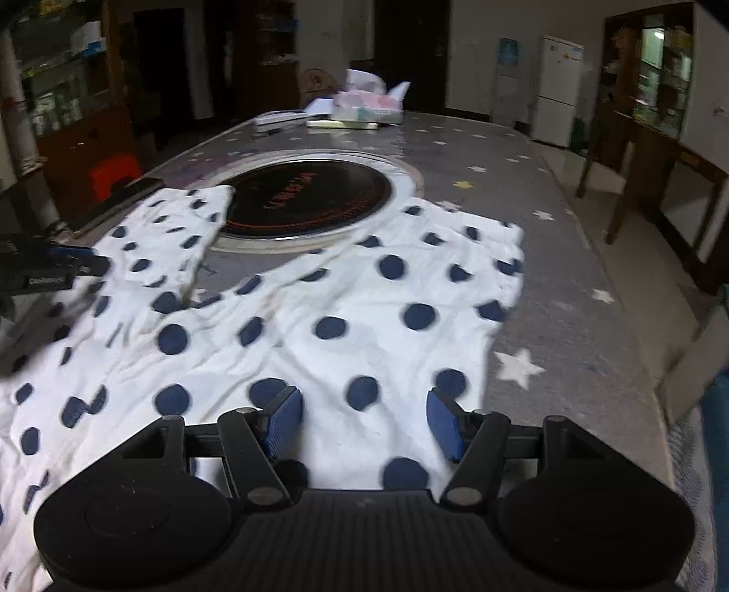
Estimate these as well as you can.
depth at the surface at x=402, y=34 (metres): 3.347
estimated 3D distance, the surface at x=402, y=34 to the surface at x=125, y=261 (metres): 4.867
closest to lens, the surface at x=505, y=426 or the surface at x=125, y=261: surface at x=505, y=426
the surface at x=542, y=317 distance from lens (metres): 0.216
depth reading for the surface at x=300, y=288 (metres): 0.223
